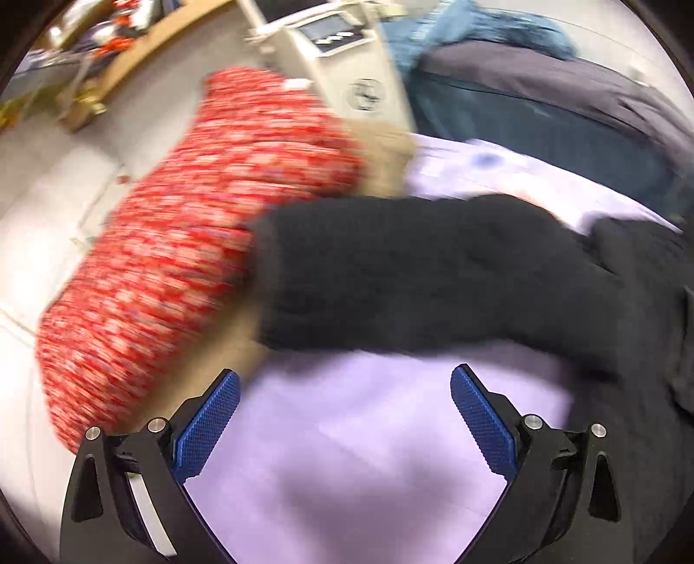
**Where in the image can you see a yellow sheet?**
Not in this picture

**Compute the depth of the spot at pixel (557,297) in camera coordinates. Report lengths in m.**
0.142 meters

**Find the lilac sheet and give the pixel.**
(347,455)

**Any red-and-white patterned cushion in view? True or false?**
True

